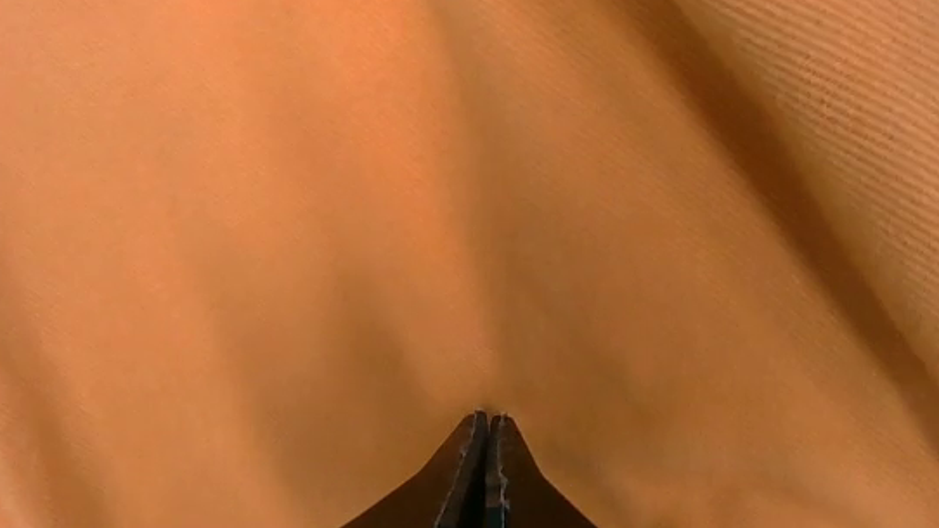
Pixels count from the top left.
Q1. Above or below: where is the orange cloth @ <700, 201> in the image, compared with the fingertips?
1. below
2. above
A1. 2

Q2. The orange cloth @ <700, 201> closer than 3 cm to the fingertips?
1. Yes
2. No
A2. 2

